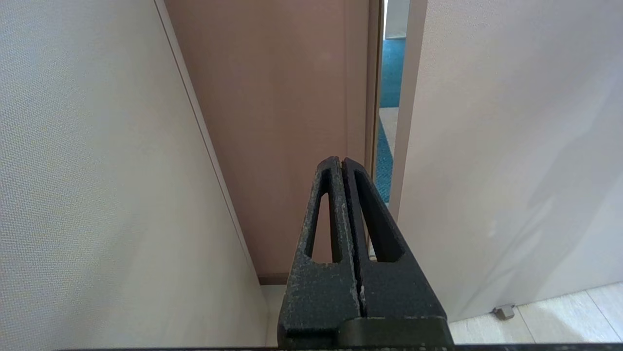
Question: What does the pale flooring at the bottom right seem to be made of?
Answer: Light wood or wood-look planks

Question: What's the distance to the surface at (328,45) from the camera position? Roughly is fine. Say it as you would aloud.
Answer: Five hundred fifty-seven millimetres

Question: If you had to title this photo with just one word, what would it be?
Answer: Doorway

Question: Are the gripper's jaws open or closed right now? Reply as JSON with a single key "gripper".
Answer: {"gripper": "closed"}

